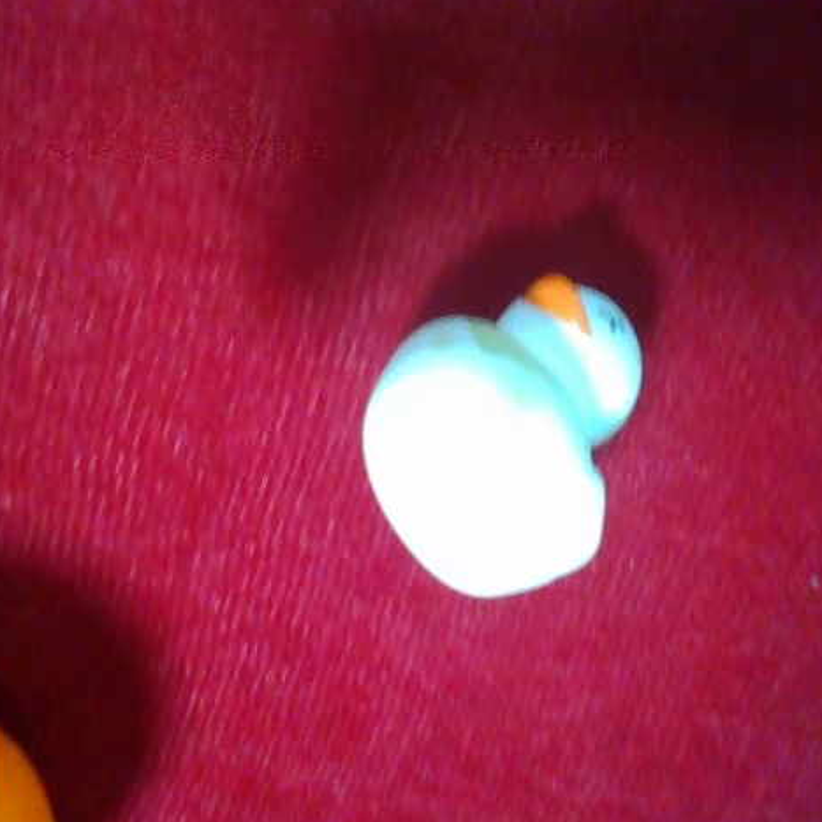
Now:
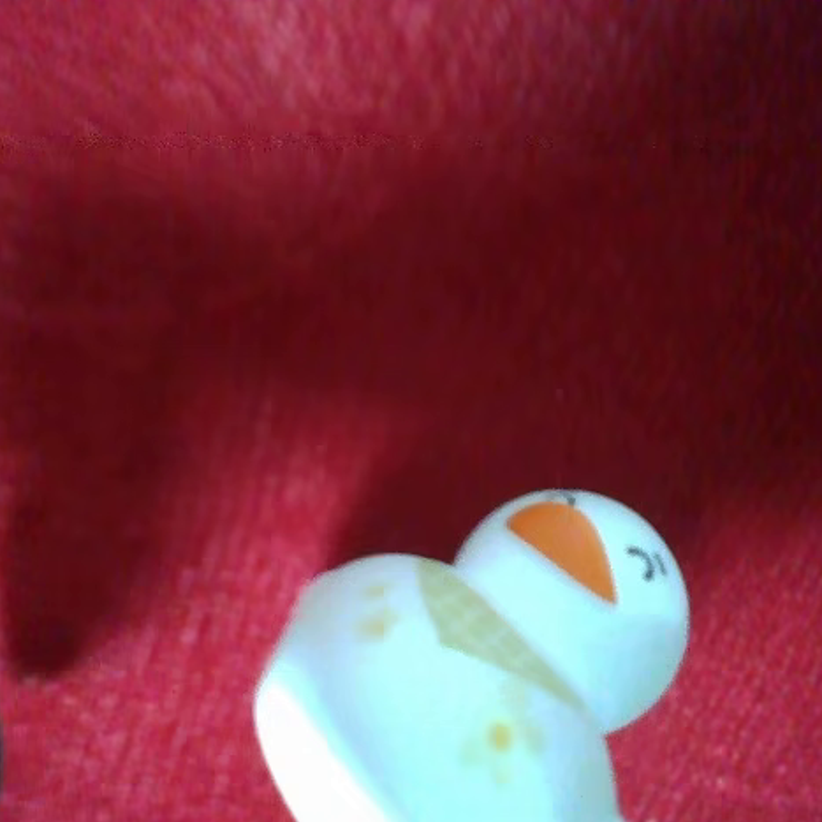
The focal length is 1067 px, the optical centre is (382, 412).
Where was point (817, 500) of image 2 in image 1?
[736, 305]
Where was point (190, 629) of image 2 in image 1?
[312, 404]
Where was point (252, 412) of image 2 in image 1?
[356, 246]
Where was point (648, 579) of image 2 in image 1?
[612, 330]
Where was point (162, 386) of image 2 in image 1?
[298, 227]
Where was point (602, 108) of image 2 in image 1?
[580, 35]
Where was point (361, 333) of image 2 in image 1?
[427, 189]
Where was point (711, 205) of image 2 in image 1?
[653, 98]
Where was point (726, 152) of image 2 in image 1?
[660, 62]
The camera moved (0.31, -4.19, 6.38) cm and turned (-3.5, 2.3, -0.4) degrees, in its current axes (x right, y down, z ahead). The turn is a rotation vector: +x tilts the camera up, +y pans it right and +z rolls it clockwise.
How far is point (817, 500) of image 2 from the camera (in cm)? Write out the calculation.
In image 1: (736, 305)
Lens distortion: small
With the camera's turn undone = (736, 305) rotated by (3.5, -2.3, 0.4) degrees = (693, 243)
Shift in y = 243 − 500 = -257 px
Pixels from centre = 243 − 412 = -169 px
Depth = (focal length × move down − pixels from centre × move ahead) / shift = (1067 × (-4.19) − (-169) × 6.38) / (-257) = (-4470.73 − (-1078.22)) / (-257) = -3392.51 / (-257) = 13.2 cm
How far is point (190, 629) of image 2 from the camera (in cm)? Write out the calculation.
In image 1: (312, 404)
Lens distortion: small
With the camera's turn undone = (312, 404) rotated by (3.5, -2.3, 0.4) degrees = (269, 338)
Shift in y = 338 − 629 = -291 px
Pixels from centre = 338 − 412 = -74 px
Depth = (focal length × move down − pixels from centre × move ahead) / shift = (1067 × (-4.19) − (-74) × 6.38) / (-291) = (-4470.73 − (-472.12)) / (-291) = -3998.61 / (-291) = 13.7 cm
